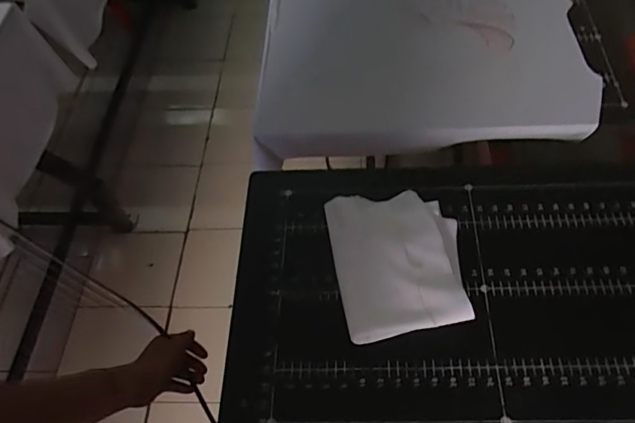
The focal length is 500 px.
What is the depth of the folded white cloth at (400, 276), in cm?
60.5
